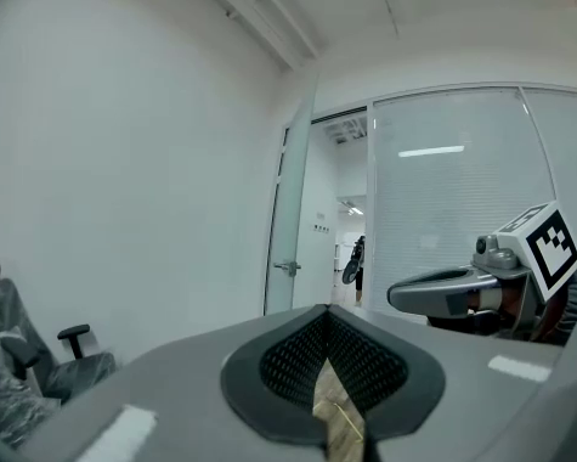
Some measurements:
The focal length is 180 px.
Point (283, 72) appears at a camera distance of 2.0m.
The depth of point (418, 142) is 1.0m.
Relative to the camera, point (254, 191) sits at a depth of 1.8m.
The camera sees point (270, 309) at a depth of 1.6m.
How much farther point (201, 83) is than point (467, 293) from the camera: 1.2m.
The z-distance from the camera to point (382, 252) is 1.1m.
